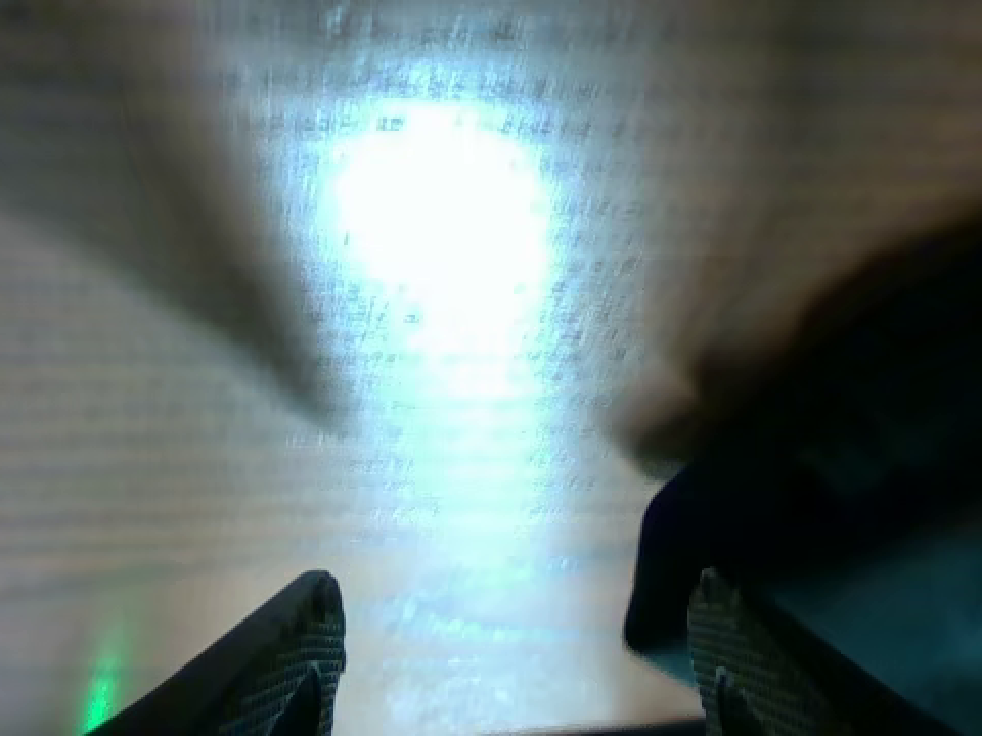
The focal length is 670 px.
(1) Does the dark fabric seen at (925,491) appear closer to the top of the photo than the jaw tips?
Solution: Yes.
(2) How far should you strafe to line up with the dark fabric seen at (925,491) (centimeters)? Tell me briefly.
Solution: 6.4 centimetres to the right.
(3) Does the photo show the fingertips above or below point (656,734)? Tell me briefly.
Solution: In the photo, the fingertips are above point (656,734).
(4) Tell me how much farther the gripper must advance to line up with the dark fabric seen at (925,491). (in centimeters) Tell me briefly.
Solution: 1.2 centimetres or so.
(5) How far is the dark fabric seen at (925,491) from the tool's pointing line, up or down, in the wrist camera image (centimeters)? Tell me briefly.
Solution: Approximately 1.0 centimetres up.
